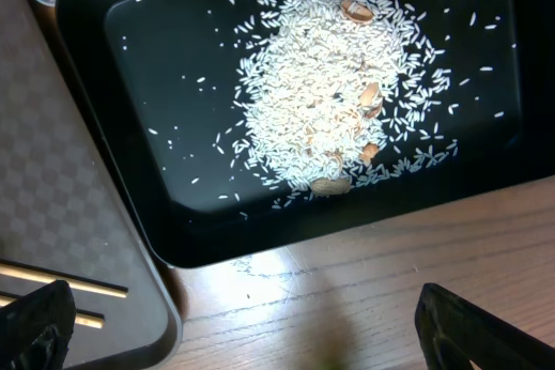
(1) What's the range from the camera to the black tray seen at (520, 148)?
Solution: Approximately 9.3 inches
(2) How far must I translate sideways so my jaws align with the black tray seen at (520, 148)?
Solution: Right: 7.5 inches
